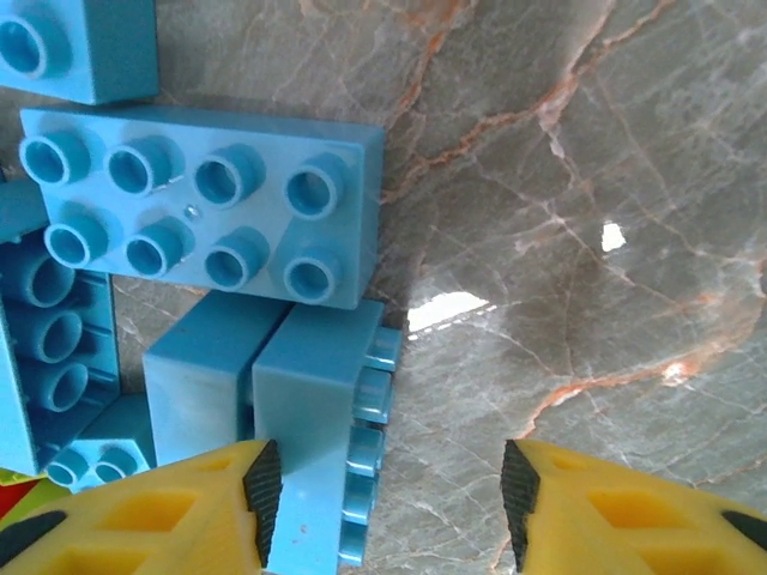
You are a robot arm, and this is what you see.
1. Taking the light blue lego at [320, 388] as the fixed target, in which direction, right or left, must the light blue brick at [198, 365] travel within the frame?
right
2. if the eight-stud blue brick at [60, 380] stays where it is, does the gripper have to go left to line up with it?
yes
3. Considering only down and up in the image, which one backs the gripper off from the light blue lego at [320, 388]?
down
